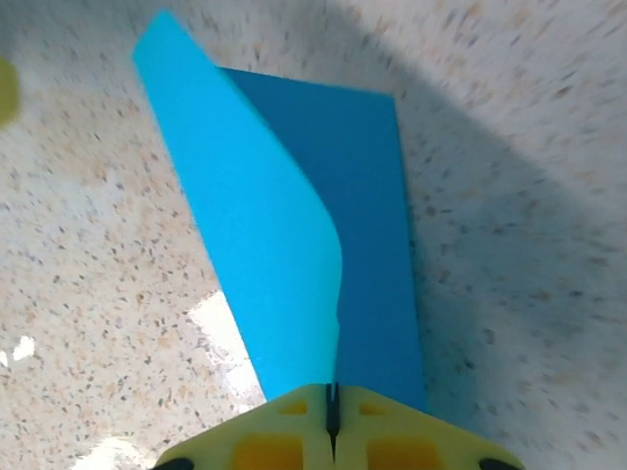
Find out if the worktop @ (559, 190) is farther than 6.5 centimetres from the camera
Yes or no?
Yes
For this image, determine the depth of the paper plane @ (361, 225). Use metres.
Approx. 0.139 metres
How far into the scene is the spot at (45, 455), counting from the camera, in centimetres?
Approx. 20.6 centimetres
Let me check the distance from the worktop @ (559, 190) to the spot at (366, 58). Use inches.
Approx. 2.9 inches
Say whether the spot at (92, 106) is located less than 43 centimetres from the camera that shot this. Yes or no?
Yes
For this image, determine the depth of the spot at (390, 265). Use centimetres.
Approx. 13.9 centimetres
